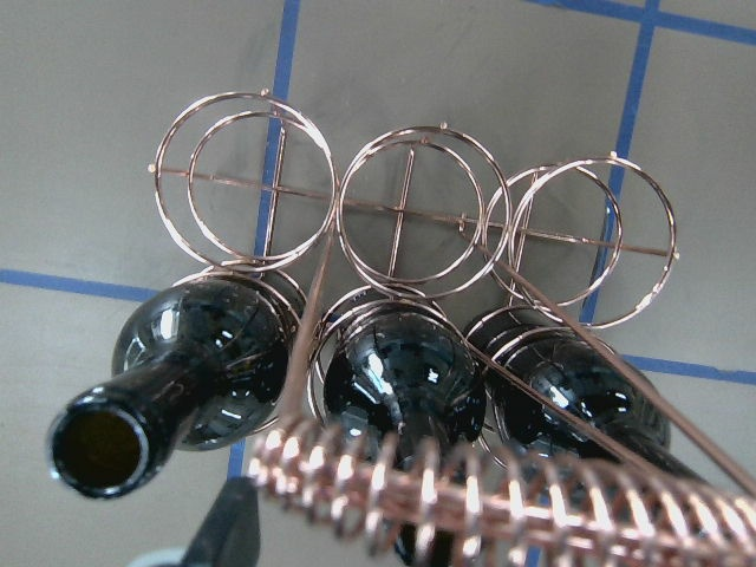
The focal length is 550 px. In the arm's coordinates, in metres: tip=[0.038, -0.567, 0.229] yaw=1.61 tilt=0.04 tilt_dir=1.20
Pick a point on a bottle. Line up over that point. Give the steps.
Bottle: pixel (201, 354)
Where the gripper would land: (422, 485)
Error right in the picture ≈ -0.073 m
Error up in the picture ≈ 0.032 m
Picture right, in the arm's axes = (cos(yaw), sin(yaw)) = (cos(1.61), sin(1.61)) = (-0.039, 0.999)
Picture up, in the arm's axes = (-sin(yaw), cos(yaw)) = (-0.999, -0.039)
Move = error right × picture right + error up × picture up = -0.073 × (-0.039, 0.999) + 0.032 × (-0.999, -0.039) = (-0.029, -0.074) m
Goal = tip + move = (0.038, -0.567) + (-0.029, -0.074) = (0.009, -0.641) m
Length of the move = √((-0.029)² + (-0.074)²) = 0.079 m
Lined up before the move (within 0.02 m)? 0.079 ≥ 0.02, so no
